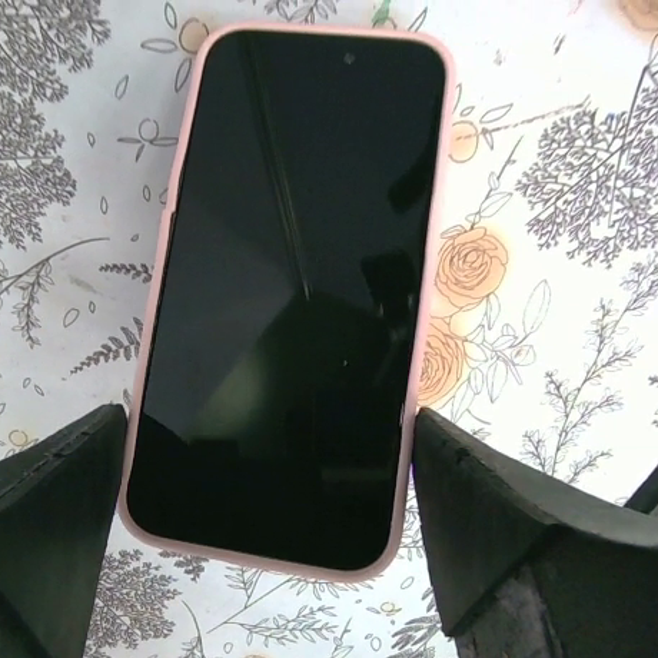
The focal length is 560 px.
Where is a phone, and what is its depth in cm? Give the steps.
Pixel: (275, 408)
Edge pixels: (254, 564), (320, 28)
Span in pixels = sqrt((320 - 254)**2 + (564 - 28)**2) = 540 px
True span ~ 14.1 cm
Depth = focal length * true span / span in pixels = 560 * 14.1 / 540 = 14.6 cm
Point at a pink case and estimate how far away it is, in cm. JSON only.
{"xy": [239, 558], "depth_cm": 13.9}
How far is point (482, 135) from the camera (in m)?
0.181
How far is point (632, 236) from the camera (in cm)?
19.3
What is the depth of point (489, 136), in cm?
18.2
